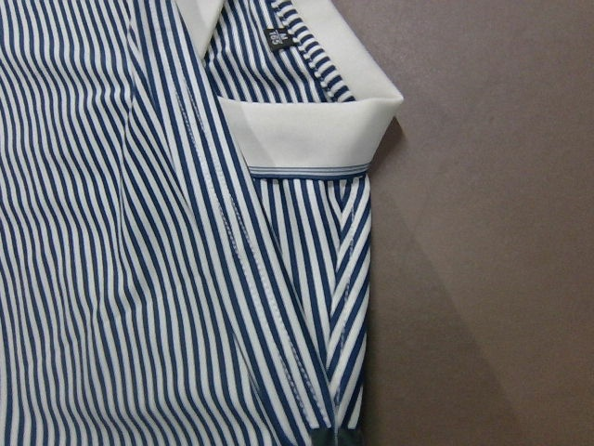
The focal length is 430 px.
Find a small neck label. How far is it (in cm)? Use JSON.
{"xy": [279, 39], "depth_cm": 26.2}
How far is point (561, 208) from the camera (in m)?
0.222
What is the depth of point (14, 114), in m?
0.322
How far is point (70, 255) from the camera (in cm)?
30.0
